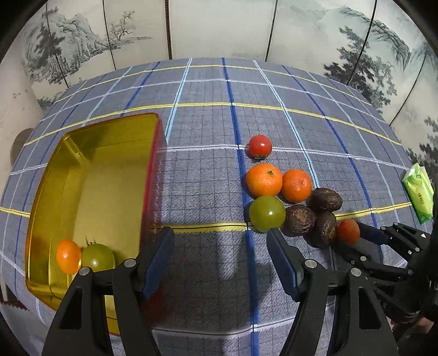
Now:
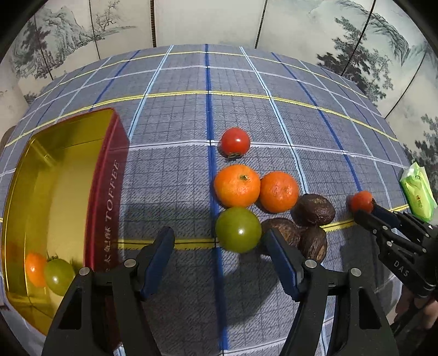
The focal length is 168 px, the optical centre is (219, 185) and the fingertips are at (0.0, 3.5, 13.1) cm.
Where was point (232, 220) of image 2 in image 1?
[263, 205]
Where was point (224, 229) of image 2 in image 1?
[257, 212]
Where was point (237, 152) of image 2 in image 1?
[262, 154]
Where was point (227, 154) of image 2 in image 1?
[254, 155]
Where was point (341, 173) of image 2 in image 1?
[346, 173]
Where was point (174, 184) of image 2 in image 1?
[212, 180]
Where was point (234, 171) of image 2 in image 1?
[263, 168]
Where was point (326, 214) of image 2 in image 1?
[336, 200]
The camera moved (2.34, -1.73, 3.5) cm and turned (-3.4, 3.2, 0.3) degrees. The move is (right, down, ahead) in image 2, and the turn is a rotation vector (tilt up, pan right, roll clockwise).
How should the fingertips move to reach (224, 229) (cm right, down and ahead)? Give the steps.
Match in image 1: (257, 212)
Lens distortion: small
With the camera's turn undone = (257, 212) rotated by (3.4, -3.2, -0.3) degrees = (247, 201)
Disparity in y = 201 - 229 = -28 px
Pixels from centre = 201 - 185 = 16 px
Depth = (focal length * move down - pixels from centre * move ahead) / disparity = (168 * (-1.73) - 16 * 3.5) / (-28) = (-290.64 - 56) / (-28) = -346.64 / (-28) = 12.4 cm
Right of the camera ~ 0.3 cm
Down from the camera ~ 3.4 cm
Offset = (right, down, depth) - fingertips = (0.3, 3.4, 12.4) - (0.0, 3.5, 13.1) = (0.3, -0.1, -0.7) cm
Between the fingers? yes
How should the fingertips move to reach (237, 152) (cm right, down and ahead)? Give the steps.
Match in image 1: (262, 154)
Lens distortion: too large to triangulate
Estimated depth ~ 16.5 cm
Right of the camera = (x - centre x) * depth / focal length = (237 - 219) * 16.5 / 168 = 1.8 cm
Down from the camera = (y - centre y) * depth / focal length = (152 - 185) * 16.5 / 168 = -3.2 cm
Offset = (right, down, depth) - fingertips = (1.8, -3.2, 16.5) - (0.0, 3.5, 13.1) = (1.8, -6.7, 3.4) cm
Between the fingers? no
